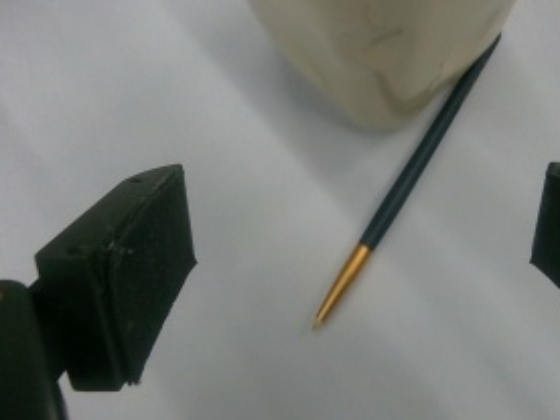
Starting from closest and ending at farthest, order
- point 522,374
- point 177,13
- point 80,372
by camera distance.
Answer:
point 80,372 → point 522,374 → point 177,13

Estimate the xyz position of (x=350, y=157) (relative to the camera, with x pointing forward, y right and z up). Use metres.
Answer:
(0.190, 0.031, 0.023)

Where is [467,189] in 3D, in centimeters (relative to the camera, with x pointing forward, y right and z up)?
(17.6, 7.8, 0.8)

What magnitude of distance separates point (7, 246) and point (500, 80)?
0.24 meters

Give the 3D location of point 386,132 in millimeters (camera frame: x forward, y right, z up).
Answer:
(187, 46, 34)

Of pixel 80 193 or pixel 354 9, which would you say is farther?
pixel 80 193

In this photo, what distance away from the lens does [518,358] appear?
164 millimetres

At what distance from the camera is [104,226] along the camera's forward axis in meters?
0.07

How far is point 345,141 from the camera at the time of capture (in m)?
0.19

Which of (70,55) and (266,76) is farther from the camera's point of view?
(70,55)

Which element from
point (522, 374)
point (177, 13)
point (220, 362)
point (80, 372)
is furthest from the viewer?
point (177, 13)

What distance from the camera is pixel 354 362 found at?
0.18 metres

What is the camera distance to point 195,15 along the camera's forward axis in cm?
21.6

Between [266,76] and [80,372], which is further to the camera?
[266,76]

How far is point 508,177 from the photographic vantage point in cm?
17.3

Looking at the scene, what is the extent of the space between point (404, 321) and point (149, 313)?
0.12 m

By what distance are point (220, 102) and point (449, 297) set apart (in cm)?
13.3

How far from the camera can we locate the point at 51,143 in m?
0.23

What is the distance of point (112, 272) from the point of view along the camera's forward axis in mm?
70

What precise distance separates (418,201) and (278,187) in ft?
0.20

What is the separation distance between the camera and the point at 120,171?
215 mm

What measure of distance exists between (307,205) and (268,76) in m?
0.06

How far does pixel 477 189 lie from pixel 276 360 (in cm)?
11.0
